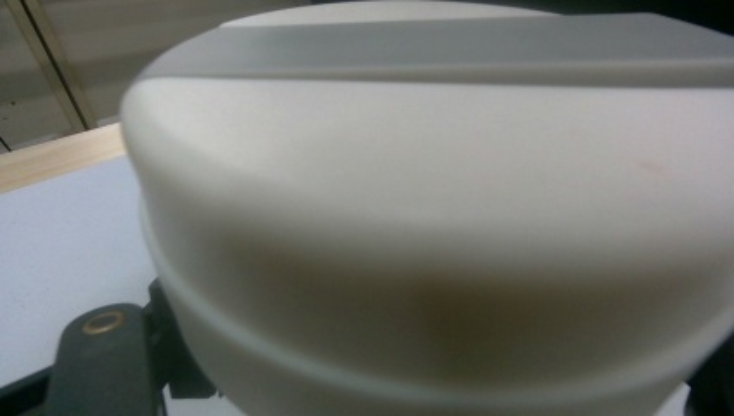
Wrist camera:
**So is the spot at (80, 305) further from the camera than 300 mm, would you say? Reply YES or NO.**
NO.

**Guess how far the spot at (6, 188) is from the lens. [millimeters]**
Close to 251 mm.

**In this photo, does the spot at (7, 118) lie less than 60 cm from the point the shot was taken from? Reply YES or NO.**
NO.

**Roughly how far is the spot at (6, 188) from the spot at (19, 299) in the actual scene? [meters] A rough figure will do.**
It's about 0.15 m.

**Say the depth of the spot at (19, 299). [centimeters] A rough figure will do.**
It's about 16 cm away.

